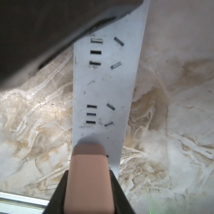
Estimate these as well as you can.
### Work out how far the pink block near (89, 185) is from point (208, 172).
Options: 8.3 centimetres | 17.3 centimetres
17.3 centimetres

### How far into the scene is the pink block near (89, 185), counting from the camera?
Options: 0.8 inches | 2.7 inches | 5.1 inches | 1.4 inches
2.7 inches

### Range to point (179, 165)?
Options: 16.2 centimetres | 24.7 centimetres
16.2 centimetres

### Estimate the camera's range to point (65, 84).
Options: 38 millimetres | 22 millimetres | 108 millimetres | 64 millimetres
108 millimetres

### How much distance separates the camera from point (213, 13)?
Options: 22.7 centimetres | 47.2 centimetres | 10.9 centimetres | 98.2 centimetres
10.9 centimetres

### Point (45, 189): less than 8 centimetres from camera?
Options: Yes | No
No

